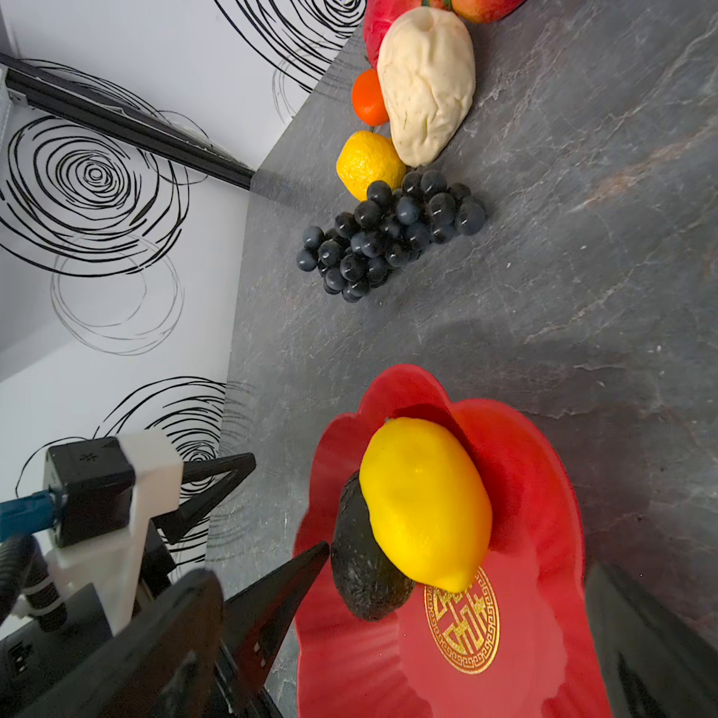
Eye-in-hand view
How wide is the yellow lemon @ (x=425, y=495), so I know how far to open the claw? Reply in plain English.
6.0 centimeters, roughly.

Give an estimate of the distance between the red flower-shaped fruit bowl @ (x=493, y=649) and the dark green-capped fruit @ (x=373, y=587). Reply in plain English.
~7.0 centimeters

